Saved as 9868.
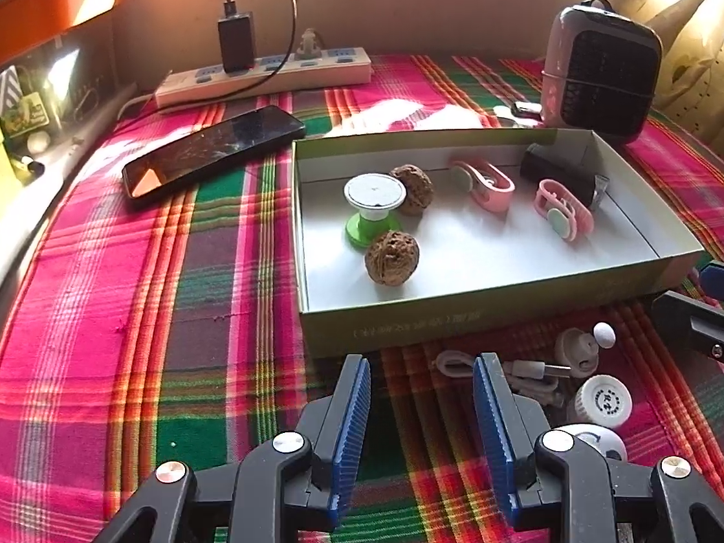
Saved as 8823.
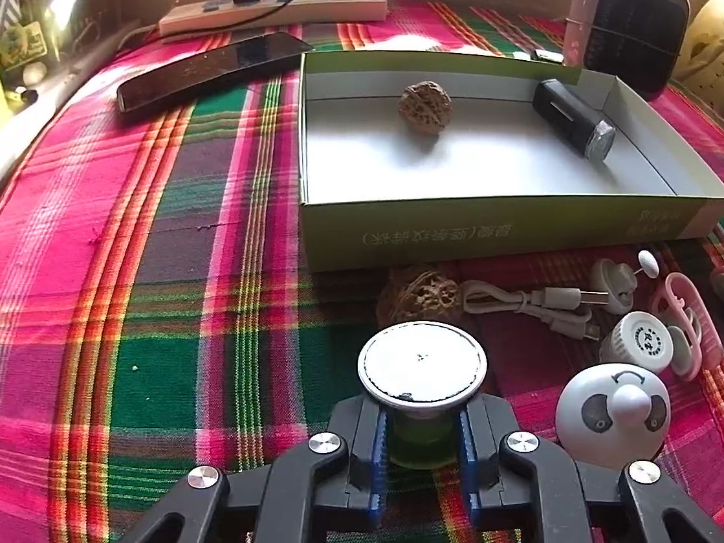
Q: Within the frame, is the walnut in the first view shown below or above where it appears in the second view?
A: below
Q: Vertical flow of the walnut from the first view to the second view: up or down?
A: up
